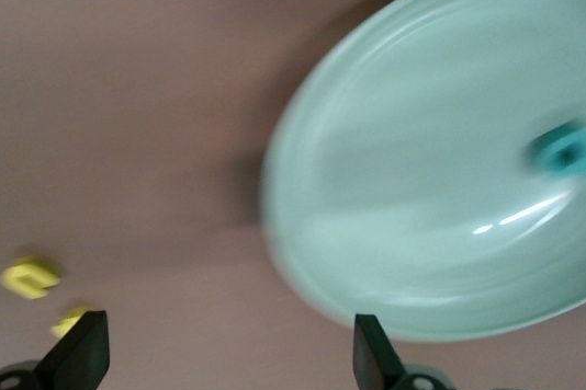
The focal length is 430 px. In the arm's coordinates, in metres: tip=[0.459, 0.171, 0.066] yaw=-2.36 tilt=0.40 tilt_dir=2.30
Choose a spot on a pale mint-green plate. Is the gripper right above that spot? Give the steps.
Pale mint-green plate: pixel (436, 180)
Where the gripper would land: (243, 213)
Error right in the picture ≈ 0.097 m
Error up in the picture ≈ 0.024 m
Picture right, in the arm's axes = (cos(yaw), sin(yaw)) = (cos(-2.36), sin(-2.36)) = (-0.710, -0.704)
Picture up, in the arm's axes = (-sin(yaw), cos(yaw)) = (0.704, -0.710)
Move = error right · picture right + error up · picture up = 0.097 · (-0.710, -0.704) + 0.024 · (0.704, -0.710) = (-0.052, -0.085) m
Goal = tip + move = (0.459, 0.171) + (-0.052, -0.085) = (0.407, 0.086) m
Length of the move = √((-0.052)² + (-0.085)²) = 0.100 m
Lined up (within 0.02 m)? 0.100 ≥ 0.02, so no
